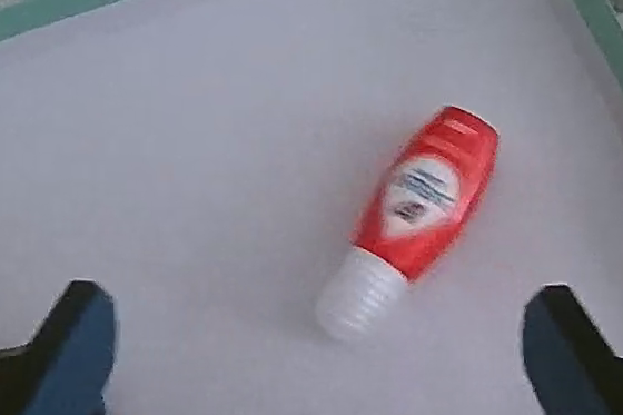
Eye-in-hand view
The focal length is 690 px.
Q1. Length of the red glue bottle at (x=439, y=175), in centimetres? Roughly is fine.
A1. 8 centimetres

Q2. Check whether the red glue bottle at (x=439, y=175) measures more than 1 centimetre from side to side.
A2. yes

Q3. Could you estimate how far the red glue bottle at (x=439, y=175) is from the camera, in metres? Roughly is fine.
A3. 0.20 metres

